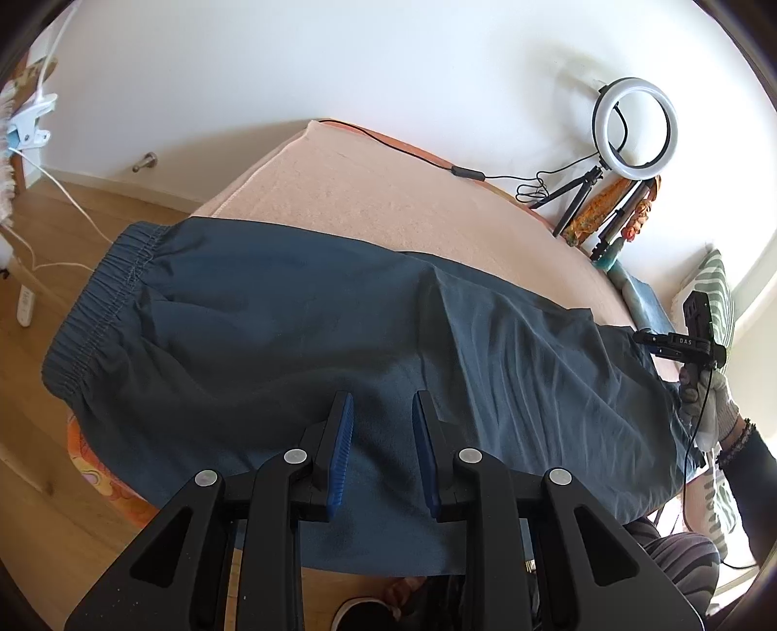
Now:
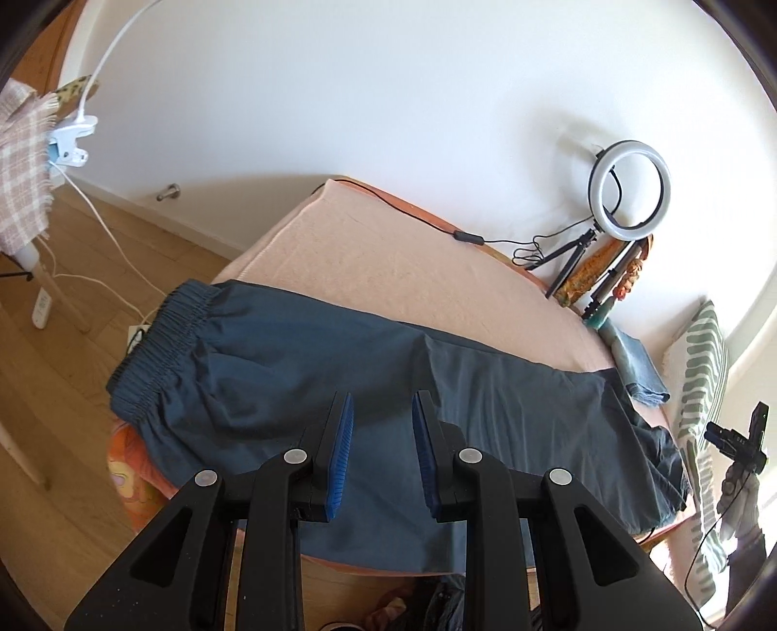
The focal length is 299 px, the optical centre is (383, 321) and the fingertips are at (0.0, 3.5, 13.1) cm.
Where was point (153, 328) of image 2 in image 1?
[92, 279]
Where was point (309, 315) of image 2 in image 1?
[288, 249]
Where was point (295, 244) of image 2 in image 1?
[275, 181]
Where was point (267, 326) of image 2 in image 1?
[234, 263]
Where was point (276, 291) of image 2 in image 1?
[247, 223]
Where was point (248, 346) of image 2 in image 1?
[206, 290]
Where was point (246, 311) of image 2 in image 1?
[200, 244]
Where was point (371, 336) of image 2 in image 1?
[367, 269]
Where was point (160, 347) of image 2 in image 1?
[97, 300]
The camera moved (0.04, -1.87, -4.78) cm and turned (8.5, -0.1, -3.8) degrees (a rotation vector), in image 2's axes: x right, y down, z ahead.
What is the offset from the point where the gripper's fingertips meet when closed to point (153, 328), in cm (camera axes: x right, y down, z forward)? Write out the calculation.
Match in image 1: (92, 279)
Lens distortion: too large to triangulate
Depth ≈ 13.9 cm
Right of the camera ≈ -13.7 cm
Down from the camera ≈ 0.4 cm
From the fingertips = (right, down, depth) - fingertips = (-13.7, 0.4, 13.9) - (0.0, 3.5, 13.1) = (-13.7, -3.1, 0.8) cm
Would closing now pinch that exact spot? no
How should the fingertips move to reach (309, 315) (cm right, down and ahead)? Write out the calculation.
Match in image 1: (288, 249)
Lens distortion: too large to triangulate
Depth ≈ 21.5 cm
Right of the camera = (x - centre x) · depth / focal length = (309 - 383) · 21.5 / 299 = -5.3 cm
Down from the camera = (y - centre y) · depth / focal length = (315 - 321) · 21.5 / 299 = -0.4 cm
From the fingertips = (right, down, depth) - fingertips = (-5.3, -0.4, 21.5) - (0.0, 3.5, 13.1) = (-5.3, -3.9, 8.4) cm
Would closing now pinch that exact spot? no
